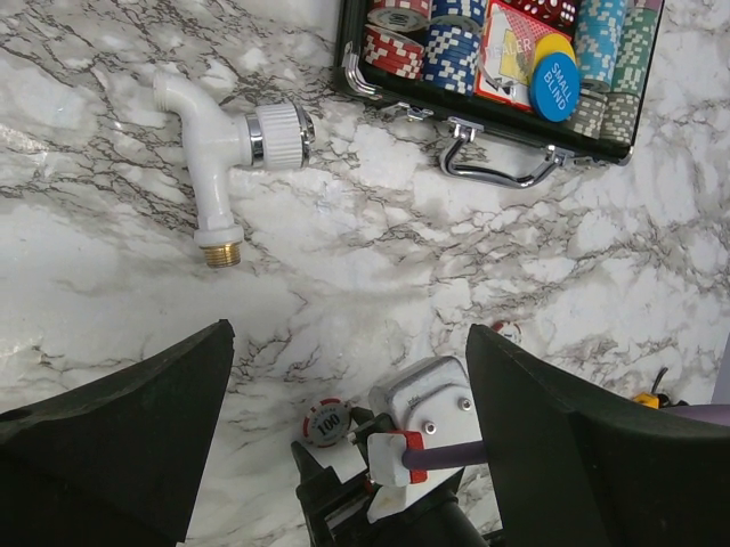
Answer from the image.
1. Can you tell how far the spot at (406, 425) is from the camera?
18.2 cm.
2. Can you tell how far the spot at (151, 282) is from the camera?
26.5 cm.
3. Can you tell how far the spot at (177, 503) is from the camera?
10.7 cm.
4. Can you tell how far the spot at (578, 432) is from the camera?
7.3 cm.
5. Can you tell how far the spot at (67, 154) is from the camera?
23.2 cm.
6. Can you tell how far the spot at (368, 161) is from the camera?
32.0 cm.
